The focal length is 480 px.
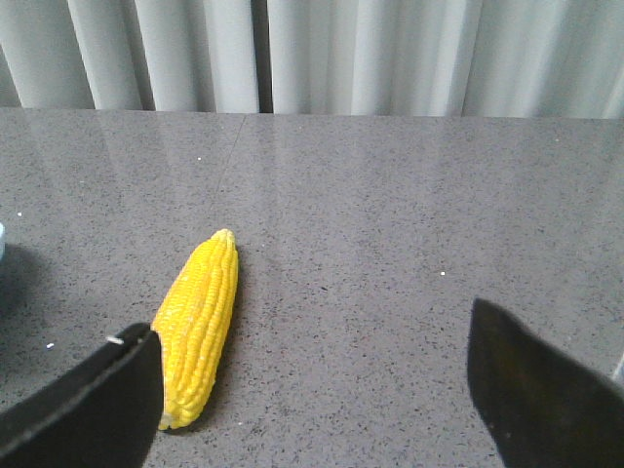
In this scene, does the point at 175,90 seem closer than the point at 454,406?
No

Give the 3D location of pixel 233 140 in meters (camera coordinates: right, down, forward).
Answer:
(-0.099, -0.108, 0.631)

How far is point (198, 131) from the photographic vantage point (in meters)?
0.655

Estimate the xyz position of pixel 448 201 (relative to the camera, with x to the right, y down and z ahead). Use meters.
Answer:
(0.150, -0.023, 0.517)

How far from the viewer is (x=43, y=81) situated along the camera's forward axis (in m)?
0.707

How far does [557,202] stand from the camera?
51.5 centimetres

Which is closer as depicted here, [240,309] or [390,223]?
[240,309]

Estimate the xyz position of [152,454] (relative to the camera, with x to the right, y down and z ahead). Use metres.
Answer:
(-0.095, 0.141, 0.295)

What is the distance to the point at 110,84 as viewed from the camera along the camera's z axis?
0.700 metres

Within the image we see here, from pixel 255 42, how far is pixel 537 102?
0.408 m

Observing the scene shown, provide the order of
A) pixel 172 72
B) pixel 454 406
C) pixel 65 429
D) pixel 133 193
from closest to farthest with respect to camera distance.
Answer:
pixel 65 429
pixel 454 406
pixel 133 193
pixel 172 72

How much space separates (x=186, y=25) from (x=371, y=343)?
0.519 metres

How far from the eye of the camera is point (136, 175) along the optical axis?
0.560m

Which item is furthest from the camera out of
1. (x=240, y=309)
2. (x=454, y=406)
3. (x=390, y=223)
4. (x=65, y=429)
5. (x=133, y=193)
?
(x=133, y=193)

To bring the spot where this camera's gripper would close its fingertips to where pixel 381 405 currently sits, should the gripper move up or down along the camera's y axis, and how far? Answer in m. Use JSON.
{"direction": "down", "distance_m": 0.090}

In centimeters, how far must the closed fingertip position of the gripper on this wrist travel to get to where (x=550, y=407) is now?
5.1

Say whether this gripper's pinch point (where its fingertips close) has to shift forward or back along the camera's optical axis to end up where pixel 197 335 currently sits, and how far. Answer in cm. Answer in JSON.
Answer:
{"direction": "forward", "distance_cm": 19.5}

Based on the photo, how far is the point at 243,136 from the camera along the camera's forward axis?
639 millimetres

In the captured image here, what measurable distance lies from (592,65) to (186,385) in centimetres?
66.2

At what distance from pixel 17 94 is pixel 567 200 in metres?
0.759

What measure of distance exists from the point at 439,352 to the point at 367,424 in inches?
3.24

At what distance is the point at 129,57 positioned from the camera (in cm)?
69.3

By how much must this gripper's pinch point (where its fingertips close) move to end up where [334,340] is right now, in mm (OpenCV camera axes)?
(17, 58, 248)

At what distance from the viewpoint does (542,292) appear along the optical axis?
0.406 m

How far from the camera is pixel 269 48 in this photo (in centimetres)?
67.0

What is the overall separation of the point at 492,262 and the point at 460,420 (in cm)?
16.9

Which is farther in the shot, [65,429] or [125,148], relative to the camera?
[125,148]
